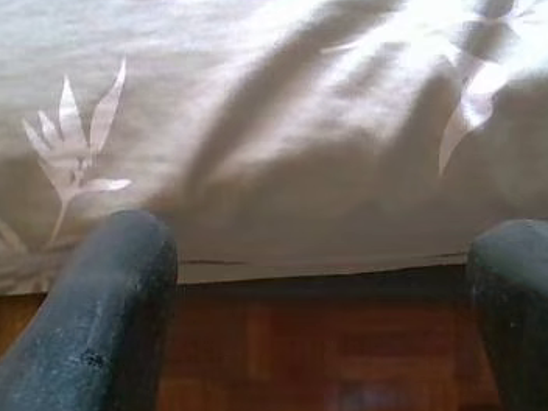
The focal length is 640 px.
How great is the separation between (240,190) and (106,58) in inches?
3.04

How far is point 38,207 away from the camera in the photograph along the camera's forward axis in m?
0.275

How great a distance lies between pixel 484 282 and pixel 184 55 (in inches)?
7.32

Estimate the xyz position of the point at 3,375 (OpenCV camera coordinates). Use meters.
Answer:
(-0.027, 0.017, 0.061)

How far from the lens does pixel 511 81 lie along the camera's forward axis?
0.802 feet

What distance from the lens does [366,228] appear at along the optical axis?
0.292 meters

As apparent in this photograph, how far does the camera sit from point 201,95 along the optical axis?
25.3 cm

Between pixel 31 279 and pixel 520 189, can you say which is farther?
pixel 31 279

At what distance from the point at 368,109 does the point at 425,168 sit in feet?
0.118

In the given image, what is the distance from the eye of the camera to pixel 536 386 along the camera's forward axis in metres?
0.079

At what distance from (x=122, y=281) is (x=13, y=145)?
0.690ft

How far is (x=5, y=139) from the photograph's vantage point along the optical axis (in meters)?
0.262

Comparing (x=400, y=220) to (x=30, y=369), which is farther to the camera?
(x=400, y=220)

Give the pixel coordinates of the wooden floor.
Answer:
(242, 388)

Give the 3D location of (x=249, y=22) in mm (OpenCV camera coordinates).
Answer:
(-10, -73, 251)

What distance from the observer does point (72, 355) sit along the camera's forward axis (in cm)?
6.2

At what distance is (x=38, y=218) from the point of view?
0.919 feet

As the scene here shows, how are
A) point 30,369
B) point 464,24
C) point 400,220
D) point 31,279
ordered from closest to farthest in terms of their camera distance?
point 30,369
point 464,24
point 400,220
point 31,279
